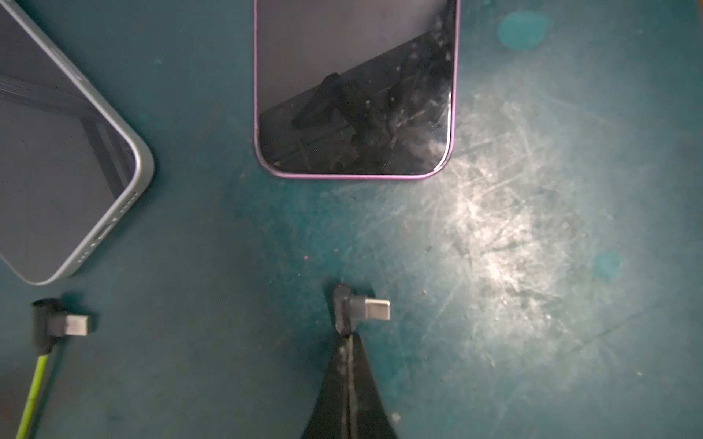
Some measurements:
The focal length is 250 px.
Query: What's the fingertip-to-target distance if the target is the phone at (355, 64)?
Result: 3.9 inches away.
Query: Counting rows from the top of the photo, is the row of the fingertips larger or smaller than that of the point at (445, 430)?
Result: The row number is smaller for the fingertips.
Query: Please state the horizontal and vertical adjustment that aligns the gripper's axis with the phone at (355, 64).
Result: Move 0.1 inches right and 3.6 inches up.
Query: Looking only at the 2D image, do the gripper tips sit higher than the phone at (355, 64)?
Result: No.
